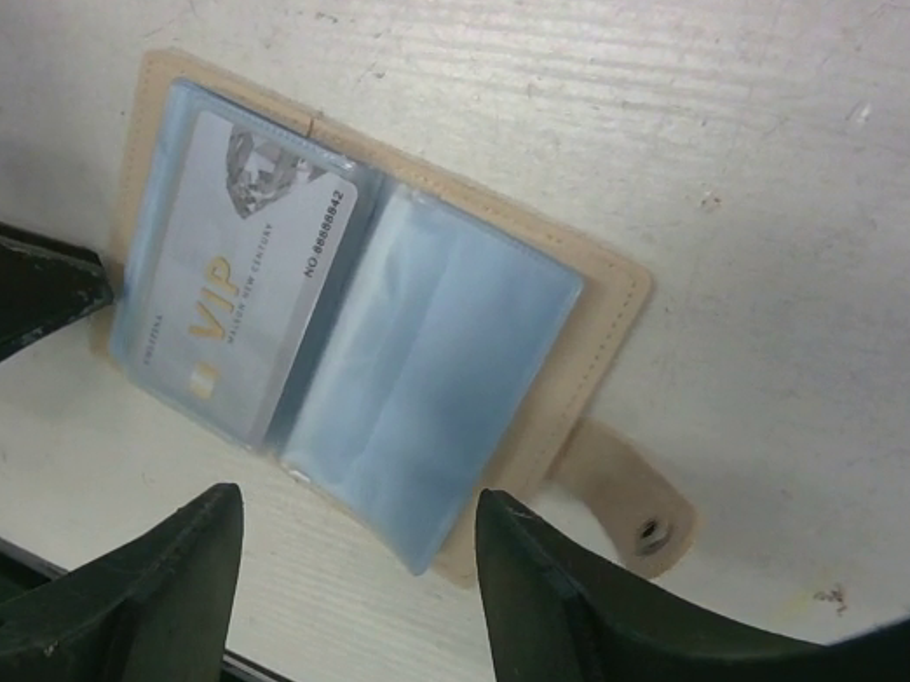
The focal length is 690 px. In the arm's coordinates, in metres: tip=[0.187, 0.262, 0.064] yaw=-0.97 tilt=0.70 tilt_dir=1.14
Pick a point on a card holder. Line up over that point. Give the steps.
Card holder: pixel (422, 372)
Going straight down, the gripper lands at: (443, 423)
Error right in the picture ≈ -0.008 m
Error up in the picture ≈ 0.015 m
Picture right, in the arm's axes = (cos(yaw), sin(yaw)) = (cos(-0.97), sin(-0.97)) = (0.565, -0.825)
Picture up, in the arm's axes = (-sin(yaw), cos(yaw)) = (0.825, 0.565)
Move = error right * picture right + error up * picture up = -0.008 * (0.565, -0.825) + 0.015 * (0.825, 0.565) = (0.008, 0.015) m
New position = tip + move = (0.187, 0.262) + (0.008, 0.015) = (0.195, 0.277) m
Length of the move = sqrt(0.008^2 + 0.015^2) = 0.017 m
Lined up already (within 0.02 m)? 0.017 < 0.02, so yes
